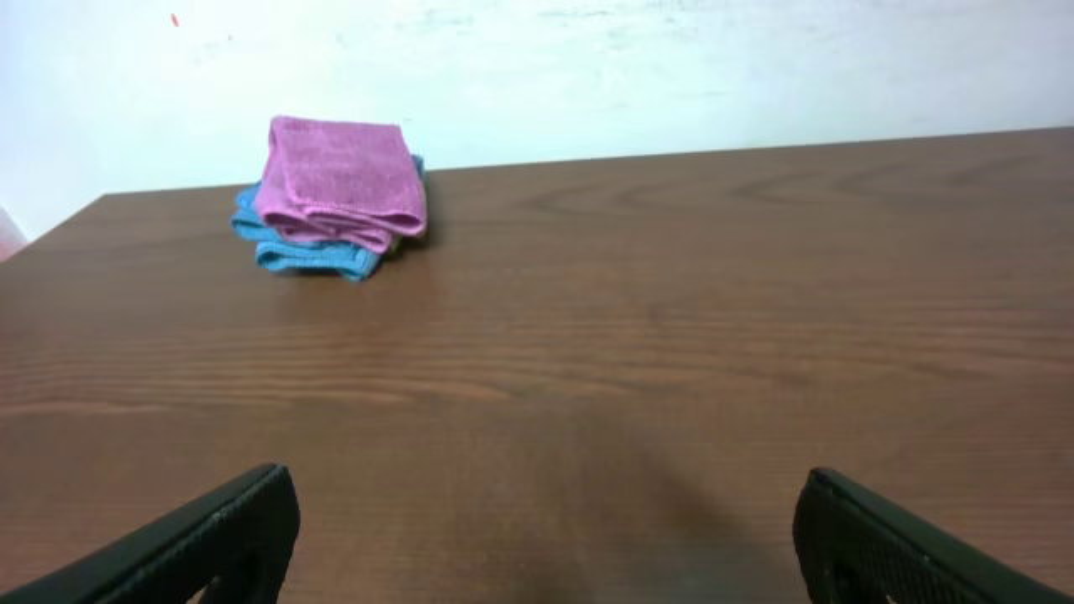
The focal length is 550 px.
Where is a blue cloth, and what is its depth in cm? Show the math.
Position in the image: (281, 254)
Opposite edges: (237, 211), (356, 281)
Apparent size = √((356 - 237)² + (281 - 211)²) = 138 px
Physical size ≈ 10.6 cm
Distance from the camera = focal length · physical size / apparent size = 550 · 10.6 / 138 = 42.2 cm
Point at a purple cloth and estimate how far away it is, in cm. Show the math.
Position in the image: (341, 192)
Opposite edges: (263, 175), (423, 193)
Apparent size = √((423 - 263)² + (193 - 175)²) = 161 px
Physical size ≈ 12.2 cm
Distance from the camera = focal length · physical size / apparent size = 550 · 12.2 / 161 = 41.7 cm
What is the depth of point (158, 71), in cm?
60.0
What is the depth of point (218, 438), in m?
0.324
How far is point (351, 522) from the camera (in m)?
0.272
